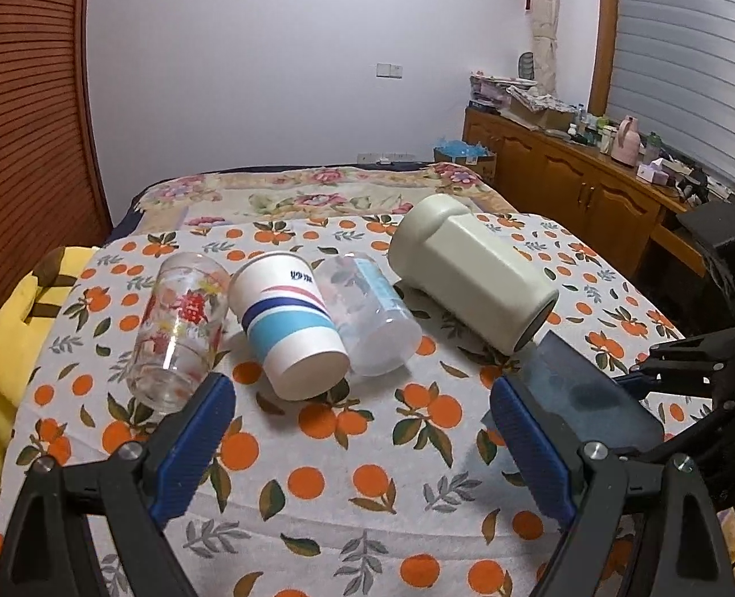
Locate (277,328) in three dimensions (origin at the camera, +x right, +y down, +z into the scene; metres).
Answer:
(-0.054, 0.018, 0.206)

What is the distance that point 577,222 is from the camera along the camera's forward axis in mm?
1452

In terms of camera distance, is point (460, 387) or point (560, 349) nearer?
point (560, 349)

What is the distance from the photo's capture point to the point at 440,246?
273mm

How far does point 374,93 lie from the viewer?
1937 millimetres

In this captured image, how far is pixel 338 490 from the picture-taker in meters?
0.18

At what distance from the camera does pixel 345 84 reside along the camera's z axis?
72.90 inches

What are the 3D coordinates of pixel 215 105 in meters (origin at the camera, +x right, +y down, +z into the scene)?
(-0.899, -1.129, 1.702)

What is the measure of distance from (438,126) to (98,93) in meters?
2.27

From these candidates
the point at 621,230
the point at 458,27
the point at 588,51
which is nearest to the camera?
the point at 621,230

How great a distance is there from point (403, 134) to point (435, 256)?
217.8cm

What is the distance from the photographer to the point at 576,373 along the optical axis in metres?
0.16

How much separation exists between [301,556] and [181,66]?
87.92 inches

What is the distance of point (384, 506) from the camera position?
174 millimetres

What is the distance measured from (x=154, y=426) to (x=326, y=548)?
0.14 metres

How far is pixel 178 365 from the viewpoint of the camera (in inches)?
7.22

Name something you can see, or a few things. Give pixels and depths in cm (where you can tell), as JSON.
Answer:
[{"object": "yellow cloth", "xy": [14, 359]}, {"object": "wooden cabinet", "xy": [567, 177], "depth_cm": 144.8}, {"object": "clear plastic cup", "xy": [373, 316]}, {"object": "floral cover", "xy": [311, 194], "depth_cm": 118.9}, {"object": "cream mug", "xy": [473, 279], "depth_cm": 25.5}, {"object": "printed glass", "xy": [179, 325]}]

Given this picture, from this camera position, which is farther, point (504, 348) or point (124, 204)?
point (124, 204)
